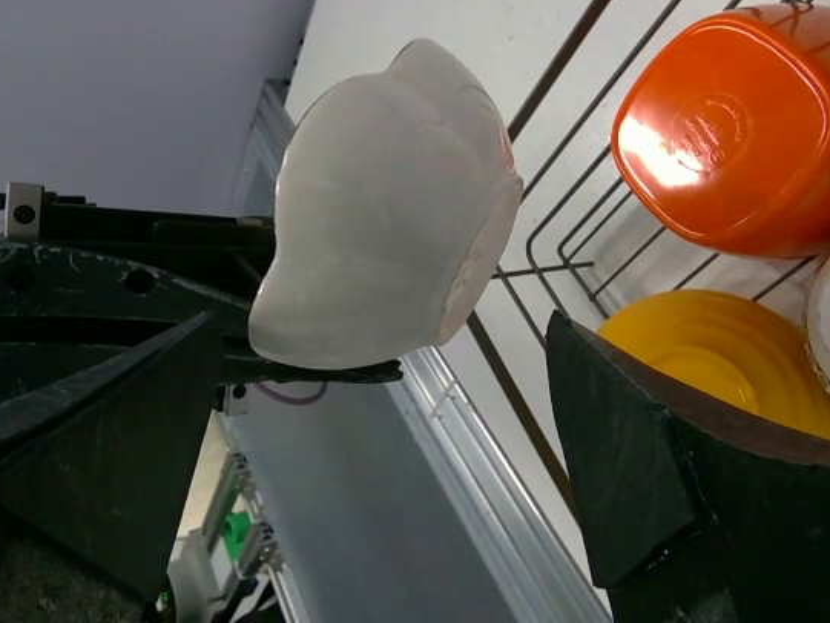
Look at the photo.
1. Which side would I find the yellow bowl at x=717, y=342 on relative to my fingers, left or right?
To center on the yellow bowl at x=717, y=342, the arm must translate right.
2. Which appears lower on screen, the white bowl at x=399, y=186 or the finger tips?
The finger tips are lower in the image.
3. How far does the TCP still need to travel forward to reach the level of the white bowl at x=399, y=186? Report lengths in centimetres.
The fingertips would draw even with the white bowl at x=399, y=186 after a forward move of 2.1 cm.
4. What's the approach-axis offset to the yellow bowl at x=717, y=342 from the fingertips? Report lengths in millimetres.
Depth-wise, along the approach, the yellow bowl at x=717, y=342 lies in front of the fingers by 61 mm.
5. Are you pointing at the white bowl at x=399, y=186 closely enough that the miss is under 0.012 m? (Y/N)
N
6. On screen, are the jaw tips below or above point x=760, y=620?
The jaw tips appear above point x=760, y=620 in the 2D image.
